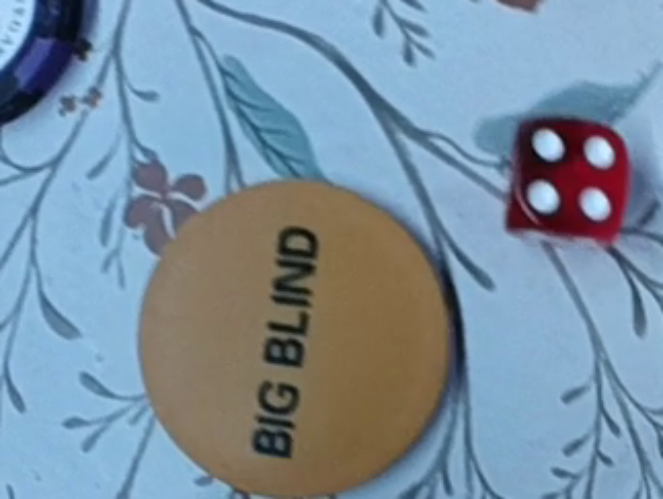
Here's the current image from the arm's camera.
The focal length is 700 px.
I need to know: is the surface at (35,132) over 9 inches from the camera? no
Give me the depth of the surface at (7,259). approx. 4.6 inches
Tell me the distance from the viewpoint to the surface at (150,432). approx. 4.3 inches
Could you tell me how far apart the surface at (35,132) and the surface at (7,259) really are? approx. 0.9 inches
How far does the camera sit from the surface at (290,458)? approx. 4.0 inches
Estimate the distance from the camera to the surface at (70,290). approx. 4.5 inches
Estimate depth: the surface at (48,333). approx. 4.5 inches
